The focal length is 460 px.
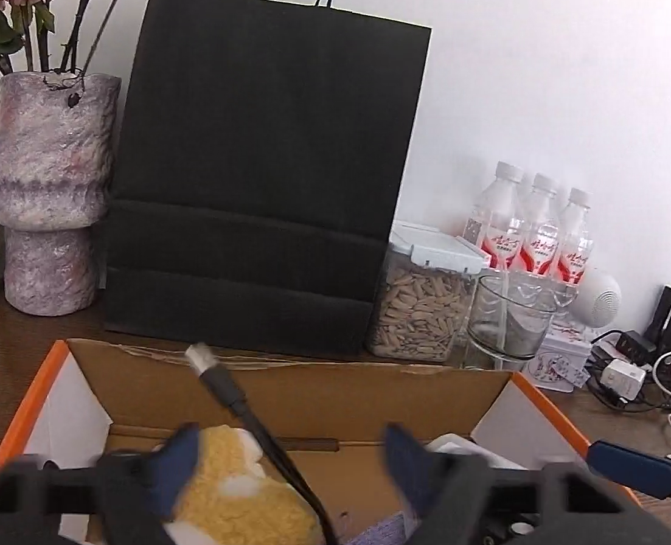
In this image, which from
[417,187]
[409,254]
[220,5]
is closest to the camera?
[220,5]

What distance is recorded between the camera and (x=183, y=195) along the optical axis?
38.1cm

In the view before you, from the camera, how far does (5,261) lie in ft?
1.27

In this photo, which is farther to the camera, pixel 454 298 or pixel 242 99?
pixel 454 298

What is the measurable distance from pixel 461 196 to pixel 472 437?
0.986ft

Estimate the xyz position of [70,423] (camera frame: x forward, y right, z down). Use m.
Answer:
(0.211, -0.147, 0.082)

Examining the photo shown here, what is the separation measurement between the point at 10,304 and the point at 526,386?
1.641 feet

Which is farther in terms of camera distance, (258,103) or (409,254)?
(409,254)

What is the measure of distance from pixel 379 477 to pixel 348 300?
182 millimetres

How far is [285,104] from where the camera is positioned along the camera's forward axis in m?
0.37

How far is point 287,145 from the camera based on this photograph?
1.254 ft

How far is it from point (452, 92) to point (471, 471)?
1.618 ft

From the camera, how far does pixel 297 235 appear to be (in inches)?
15.99

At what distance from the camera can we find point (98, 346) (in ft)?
0.81

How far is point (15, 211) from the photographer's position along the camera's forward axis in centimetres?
33.5

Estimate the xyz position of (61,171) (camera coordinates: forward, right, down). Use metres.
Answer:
(0.344, -0.239, -0.096)

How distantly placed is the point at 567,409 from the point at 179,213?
1.474ft

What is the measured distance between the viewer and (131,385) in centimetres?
25.9

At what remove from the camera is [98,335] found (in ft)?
1.27

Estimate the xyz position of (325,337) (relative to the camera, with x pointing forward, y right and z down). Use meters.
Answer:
(0.438, -0.009, 0.063)

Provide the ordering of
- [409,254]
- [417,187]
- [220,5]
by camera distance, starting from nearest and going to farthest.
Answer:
[220,5] → [409,254] → [417,187]

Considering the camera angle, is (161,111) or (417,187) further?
(417,187)

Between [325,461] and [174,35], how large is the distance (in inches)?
14.42
